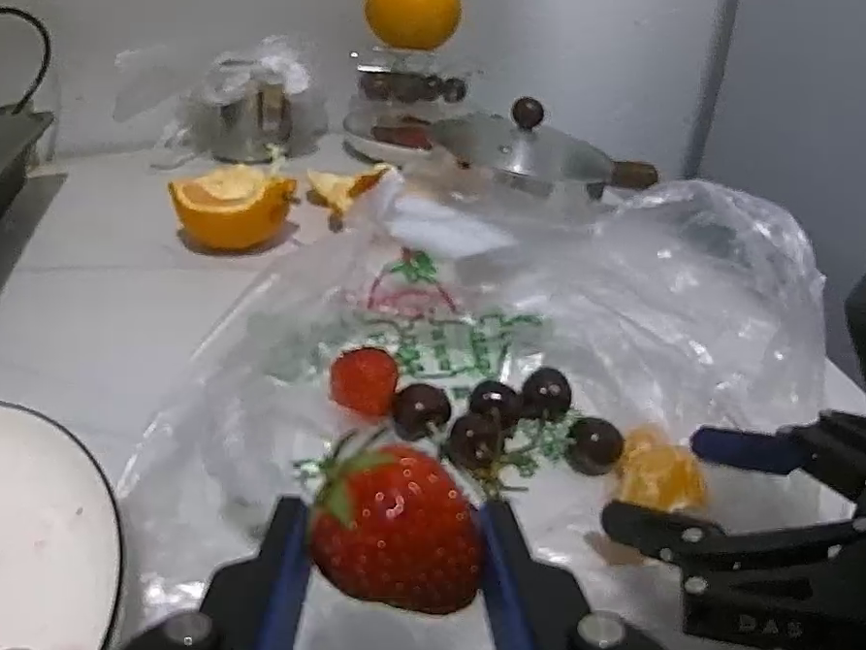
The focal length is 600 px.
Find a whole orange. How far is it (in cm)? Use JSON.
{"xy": [412, 8], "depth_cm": 48.7}
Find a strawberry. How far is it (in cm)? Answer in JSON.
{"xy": [391, 533], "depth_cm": 10.1}
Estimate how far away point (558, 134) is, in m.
0.497
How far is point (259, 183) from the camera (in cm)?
39.1
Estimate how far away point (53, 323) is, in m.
0.334
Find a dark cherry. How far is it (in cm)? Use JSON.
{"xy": [595, 445], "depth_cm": 26.8}
